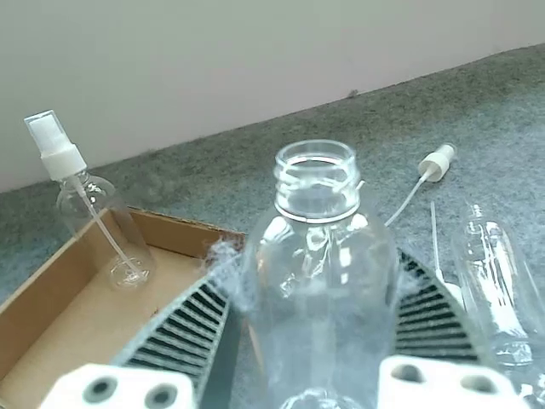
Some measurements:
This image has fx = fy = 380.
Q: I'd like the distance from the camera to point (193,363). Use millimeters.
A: 89 millimeters.
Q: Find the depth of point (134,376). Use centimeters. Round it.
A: 8 centimeters.
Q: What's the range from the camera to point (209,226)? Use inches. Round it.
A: 12 inches.
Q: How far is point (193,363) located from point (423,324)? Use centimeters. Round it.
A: 6 centimeters.
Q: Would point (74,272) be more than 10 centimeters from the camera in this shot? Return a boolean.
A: True
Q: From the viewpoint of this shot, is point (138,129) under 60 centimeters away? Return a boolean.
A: True
